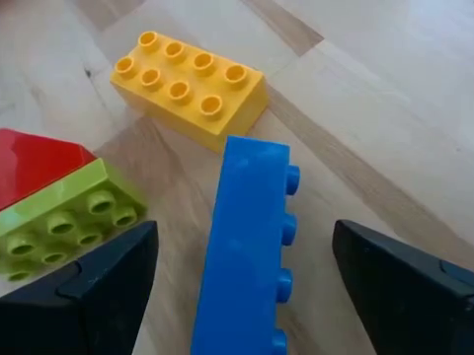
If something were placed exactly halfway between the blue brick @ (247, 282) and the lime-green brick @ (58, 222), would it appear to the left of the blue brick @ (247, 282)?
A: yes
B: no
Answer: A
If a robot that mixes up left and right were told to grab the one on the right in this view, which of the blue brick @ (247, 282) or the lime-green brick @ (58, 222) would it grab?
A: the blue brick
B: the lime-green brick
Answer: B
